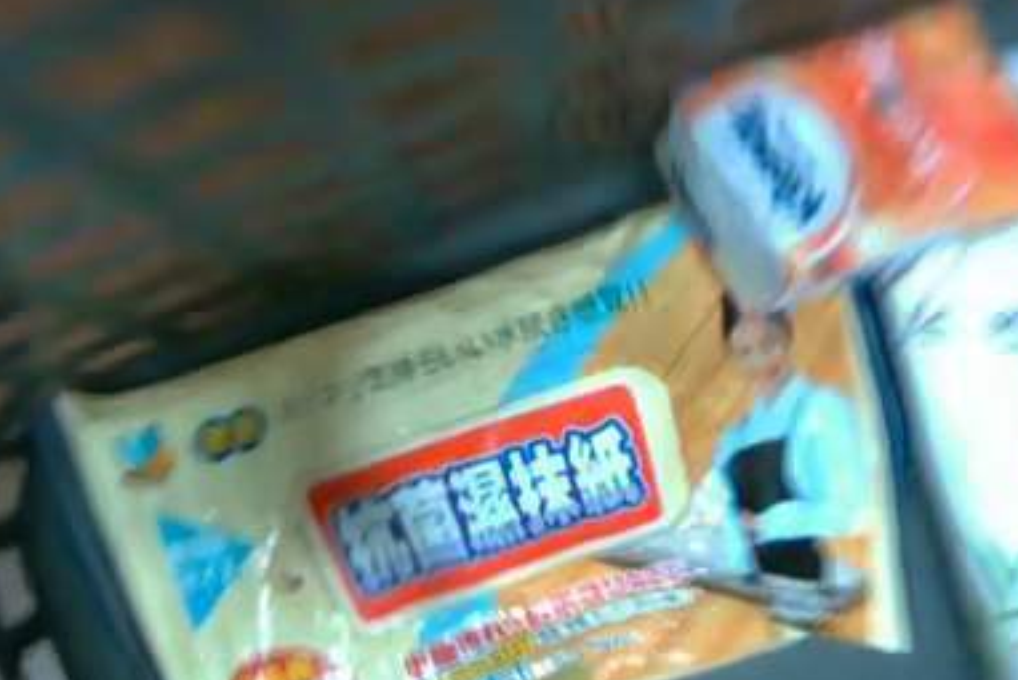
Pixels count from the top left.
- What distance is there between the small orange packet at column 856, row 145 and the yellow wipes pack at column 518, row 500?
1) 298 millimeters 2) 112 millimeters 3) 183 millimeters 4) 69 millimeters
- 2)
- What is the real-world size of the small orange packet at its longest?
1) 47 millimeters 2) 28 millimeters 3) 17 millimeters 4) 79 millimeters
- 4)
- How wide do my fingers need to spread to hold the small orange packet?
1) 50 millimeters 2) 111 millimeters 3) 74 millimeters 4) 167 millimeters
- 1)
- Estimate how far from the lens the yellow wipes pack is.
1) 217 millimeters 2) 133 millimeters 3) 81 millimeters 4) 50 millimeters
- 1)
